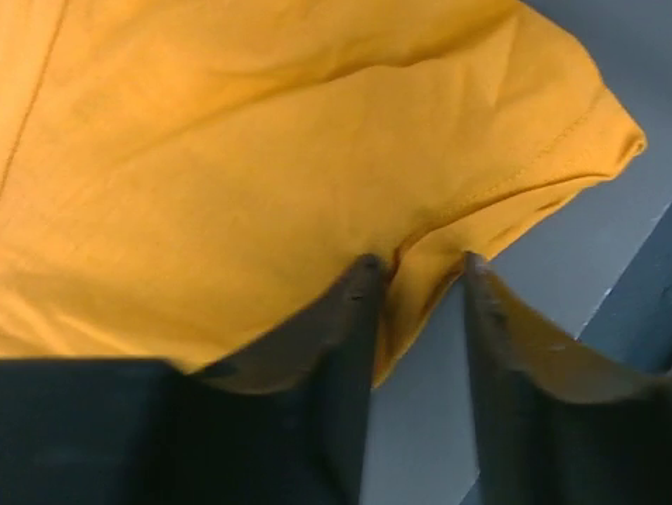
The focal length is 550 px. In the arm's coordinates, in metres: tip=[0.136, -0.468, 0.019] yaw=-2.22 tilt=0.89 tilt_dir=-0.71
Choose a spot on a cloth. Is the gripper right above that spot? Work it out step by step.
Cloth: pixel (243, 76)
Where the gripper would land: (418, 268)
Error right in the picture ≈ -0.045 m
Error up in the picture ≈ 0.051 m
Picture right, in the arm's axes = (cos(yaw), sin(yaw)) = (cos(-2.22), sin(-2.22)) = (-0.605, -0.797)
Picture up, in the arm's axes = (-sin(yaw), cos(yaw)) = (0.797, -0.605)
Move = error right × picture right + error up × picture up = -0.045 × (-0.605, -0.797) + 0.051 × (0.797, -0.605) = (0.068, 0.005) m
Goal = tip + move = (0.136, -0.468) + (0.068, 0.005) = (0.204, -0.463) m
Distance to move = √(0.068² + 0.005²) = 0.068 m
Lined up (within 0.02 m)? 0.068 ≥ 0.02, so no
